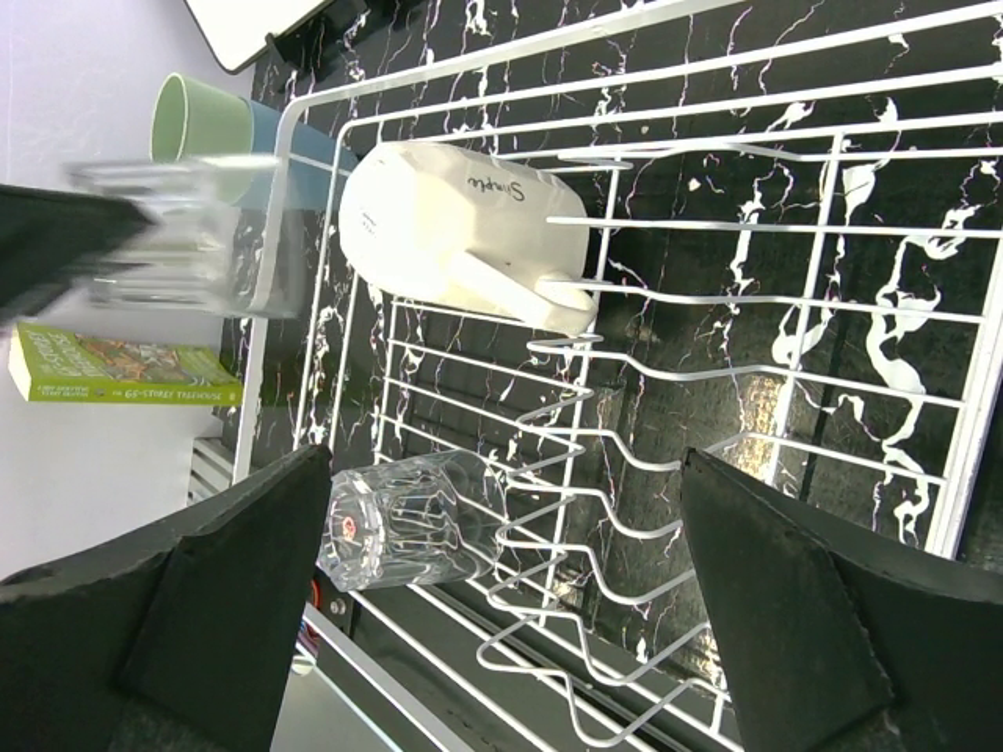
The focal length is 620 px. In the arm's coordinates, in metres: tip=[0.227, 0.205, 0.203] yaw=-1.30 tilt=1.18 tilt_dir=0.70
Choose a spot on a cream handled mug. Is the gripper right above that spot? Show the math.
Cream handled mug: pixel (444, 226)
Where the gripper would land: (791, 459)
Offset right in the image ~ -0.103 m
Offset up in the image ~ 0.107 m
Image right, in the arm's axes = (cos(yaw), sin(yaw)) = (cos(-1.30), sin(-1.30)) = (0.267, -0.964)
Image up, in the arm's axes = (-sin(yaw), cos(yaw)) = (0.964, 0.267)
Move = offset right * image right + offset up * image up = -0.103 * (0.267, -0.964) + 0.107 * (0.964, 0.267) = (0.076, 0.128) m
Target = tip + move = (0.227, 0.205) + (0.076, 0.128) = (0.303, 0.333) m
Length of the move = sqrt(0.076**2 + 0.128**2) = 0.149 m
Lined up (within 0.02 m)? 0.149 >= 0.02, so no
